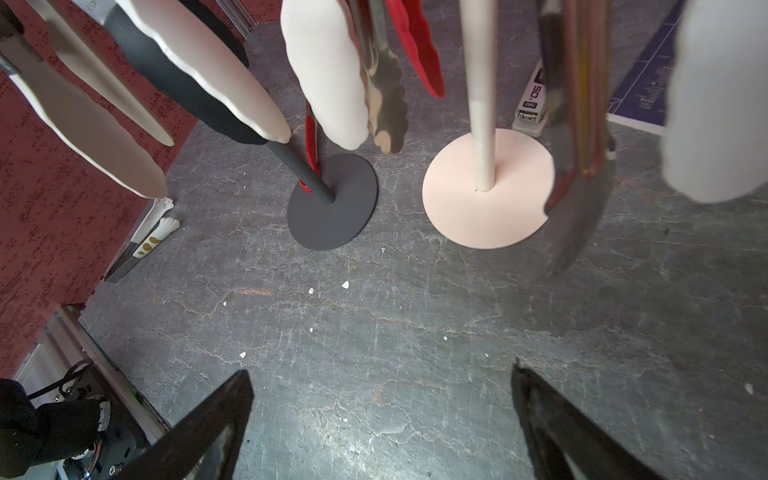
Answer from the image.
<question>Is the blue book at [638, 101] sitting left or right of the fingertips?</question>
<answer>right</answer>
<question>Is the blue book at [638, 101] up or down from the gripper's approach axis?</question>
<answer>up</answer>
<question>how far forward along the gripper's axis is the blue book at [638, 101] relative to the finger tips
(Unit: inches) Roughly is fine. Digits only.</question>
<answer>9</answer>
